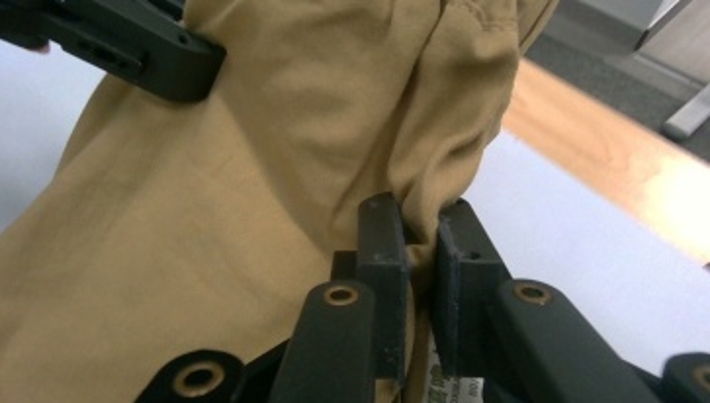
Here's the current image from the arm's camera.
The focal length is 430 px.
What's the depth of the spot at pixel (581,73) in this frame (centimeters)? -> 129.4 cm.
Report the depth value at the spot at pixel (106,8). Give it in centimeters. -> 11.3 cm.
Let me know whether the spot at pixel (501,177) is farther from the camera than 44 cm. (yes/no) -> No.
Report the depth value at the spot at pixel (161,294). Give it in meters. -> 0.118 m.
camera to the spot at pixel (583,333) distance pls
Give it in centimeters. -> 6.0 cm.
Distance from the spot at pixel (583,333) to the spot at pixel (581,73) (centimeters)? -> 146.8 cm.
